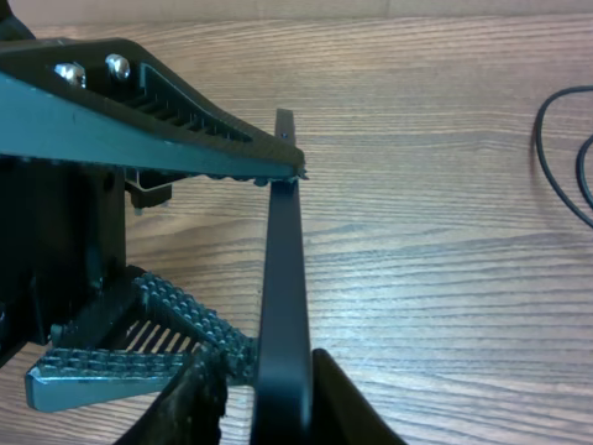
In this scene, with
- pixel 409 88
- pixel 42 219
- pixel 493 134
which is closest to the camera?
pixel 42 219

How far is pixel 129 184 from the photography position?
18.1 cm

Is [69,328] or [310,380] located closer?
[310,380]

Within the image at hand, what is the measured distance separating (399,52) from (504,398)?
1.118 feet

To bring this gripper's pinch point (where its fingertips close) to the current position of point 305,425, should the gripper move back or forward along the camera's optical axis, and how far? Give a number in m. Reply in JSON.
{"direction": "back", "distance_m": 0.029}

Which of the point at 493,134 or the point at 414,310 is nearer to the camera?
the point at 414,310

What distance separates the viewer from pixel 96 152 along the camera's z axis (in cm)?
9.1

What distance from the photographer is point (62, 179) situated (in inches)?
5.07

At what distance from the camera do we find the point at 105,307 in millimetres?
158

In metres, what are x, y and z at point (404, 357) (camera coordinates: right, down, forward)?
(0.083, 0.104, 0.315)

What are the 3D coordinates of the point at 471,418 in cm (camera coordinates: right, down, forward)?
(12.6, 14.1, 29.7)

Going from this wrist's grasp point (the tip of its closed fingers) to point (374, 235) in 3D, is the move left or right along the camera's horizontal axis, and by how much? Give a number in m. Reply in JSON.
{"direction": "right", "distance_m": 0.074}

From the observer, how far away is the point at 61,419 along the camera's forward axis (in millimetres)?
306

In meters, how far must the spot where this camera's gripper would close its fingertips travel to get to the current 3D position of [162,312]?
0.09

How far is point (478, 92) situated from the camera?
1.343 feet

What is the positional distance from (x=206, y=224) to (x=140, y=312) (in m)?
0.21

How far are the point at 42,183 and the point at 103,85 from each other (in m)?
0.04

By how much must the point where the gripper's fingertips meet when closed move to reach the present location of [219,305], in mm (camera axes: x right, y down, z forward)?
(-59, 36, 242)

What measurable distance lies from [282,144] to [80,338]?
103 millimetres

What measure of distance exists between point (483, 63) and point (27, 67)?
441 mm

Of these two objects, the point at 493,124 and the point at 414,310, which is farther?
the point at 493,124

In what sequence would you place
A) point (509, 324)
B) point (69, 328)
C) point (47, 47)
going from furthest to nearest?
point (509, 324)
point (69, 328)
point (47, 47)

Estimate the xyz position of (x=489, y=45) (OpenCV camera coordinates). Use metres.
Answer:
(0.202, -0.187, 0.432)

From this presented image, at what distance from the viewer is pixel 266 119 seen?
1.348 feet

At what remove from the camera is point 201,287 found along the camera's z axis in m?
0.34

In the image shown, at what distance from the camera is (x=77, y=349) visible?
136mm

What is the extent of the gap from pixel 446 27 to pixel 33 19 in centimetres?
49.8
